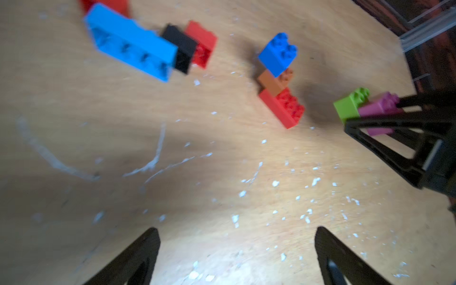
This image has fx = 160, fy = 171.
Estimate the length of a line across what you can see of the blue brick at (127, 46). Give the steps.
Physical span ≈ 3.6 cm
Opposite edges: (120, 60), (138, 26)
Span in pixels = √((138 - 120)² + (60 - 26)²) = 38 px
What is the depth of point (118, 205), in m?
0.133
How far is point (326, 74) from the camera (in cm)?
32.3
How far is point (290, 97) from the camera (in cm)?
22.5
